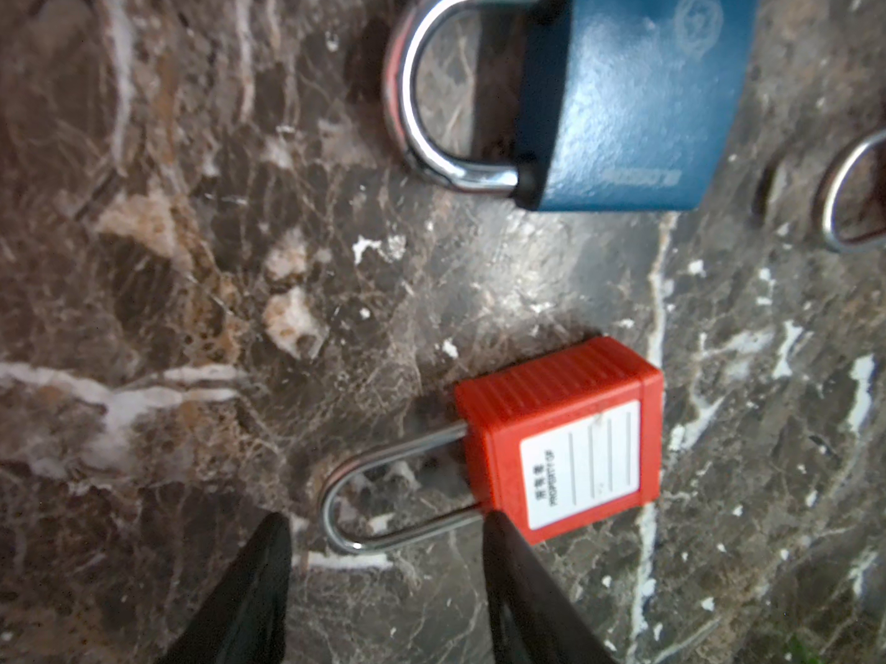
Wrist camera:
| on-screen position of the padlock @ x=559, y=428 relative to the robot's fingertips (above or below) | above |
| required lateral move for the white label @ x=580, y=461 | right |
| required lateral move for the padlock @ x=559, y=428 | right |
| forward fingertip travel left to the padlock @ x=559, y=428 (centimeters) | 1.2 |
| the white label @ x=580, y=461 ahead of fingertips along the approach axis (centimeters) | 1.2 |
